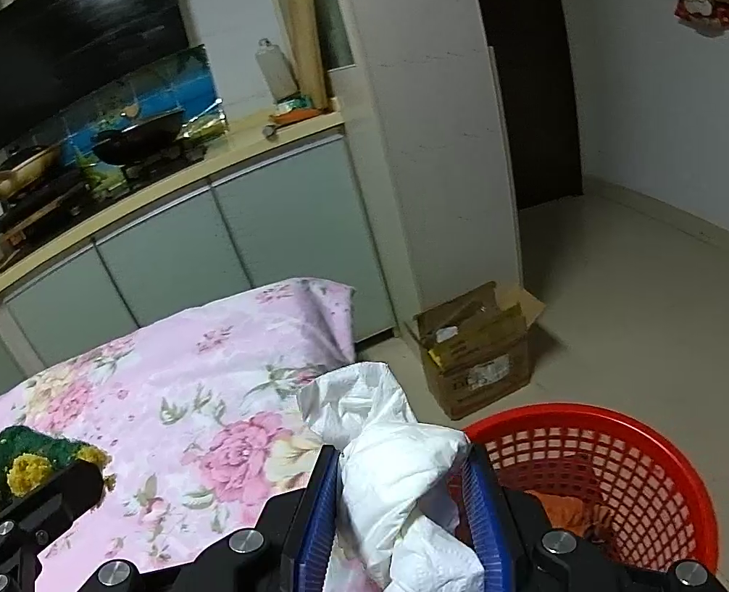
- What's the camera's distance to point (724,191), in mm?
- 1378 mm
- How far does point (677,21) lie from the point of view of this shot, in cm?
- 120.5 cm
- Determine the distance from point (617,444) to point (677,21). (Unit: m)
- 1.878 m
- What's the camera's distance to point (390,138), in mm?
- 944 mm
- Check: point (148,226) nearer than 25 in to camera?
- no
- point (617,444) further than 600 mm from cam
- no
